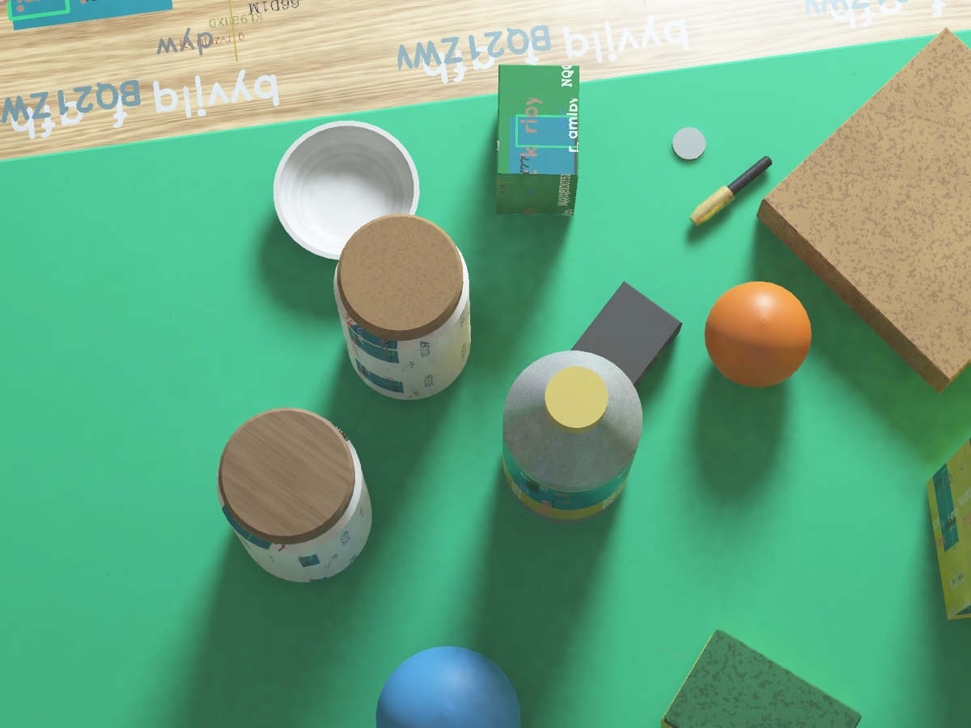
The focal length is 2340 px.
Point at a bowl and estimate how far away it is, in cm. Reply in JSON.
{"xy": [342, 184], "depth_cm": 129.7}
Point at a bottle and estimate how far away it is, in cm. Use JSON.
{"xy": [570, 436], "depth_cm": 112.7}
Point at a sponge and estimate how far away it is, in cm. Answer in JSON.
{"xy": [751, 693], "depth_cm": 120.5}
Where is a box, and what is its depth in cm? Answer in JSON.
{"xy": [895, 211], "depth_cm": 126.4}
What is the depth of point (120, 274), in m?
1.289
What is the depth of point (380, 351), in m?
1.167
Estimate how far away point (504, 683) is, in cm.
118.3
